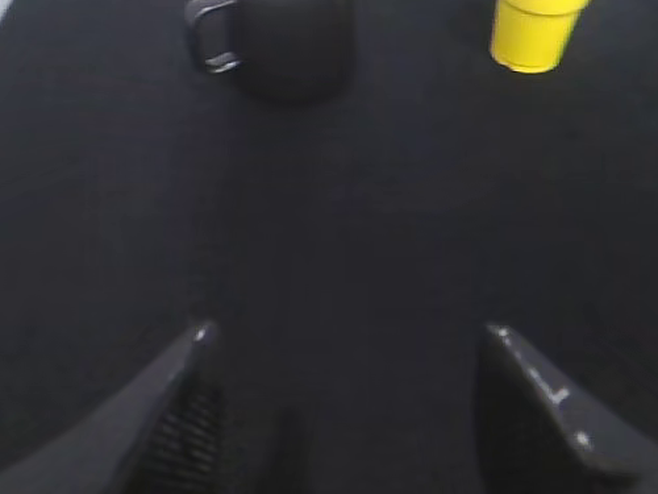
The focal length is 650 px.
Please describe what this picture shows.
The picture shows a dark surface with a black mug and a yellow cup-like object at the far edge, while two dark gripper fingers extend into view from the near edge.
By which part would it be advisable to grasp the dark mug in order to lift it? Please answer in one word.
Handle
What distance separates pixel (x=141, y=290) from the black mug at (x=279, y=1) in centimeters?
17.9 centimeters
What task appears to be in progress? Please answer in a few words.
Possibly reaching for a tabletop object
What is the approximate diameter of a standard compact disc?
About 12 centimetres
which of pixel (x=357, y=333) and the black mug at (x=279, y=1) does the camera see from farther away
the black mug at (x=279, y=1)
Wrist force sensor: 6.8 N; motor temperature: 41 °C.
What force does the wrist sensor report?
The wrist sensor reports a force of 6.8 N.
